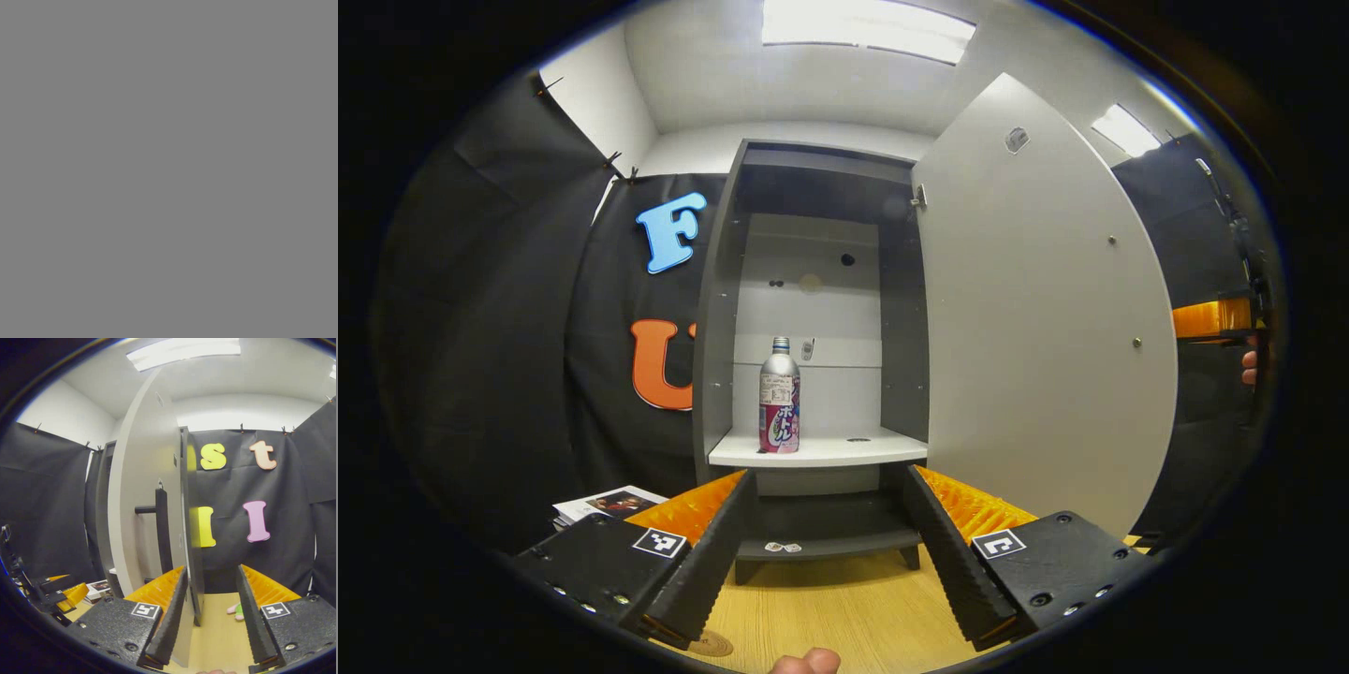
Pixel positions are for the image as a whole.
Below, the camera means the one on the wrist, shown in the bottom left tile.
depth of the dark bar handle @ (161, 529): 15.1 cm
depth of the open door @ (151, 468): 21.5 cm
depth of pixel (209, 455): 100.1 cm
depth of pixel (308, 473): 64.7 cm
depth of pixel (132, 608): 7.0 cm
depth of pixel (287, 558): 67.0 cm
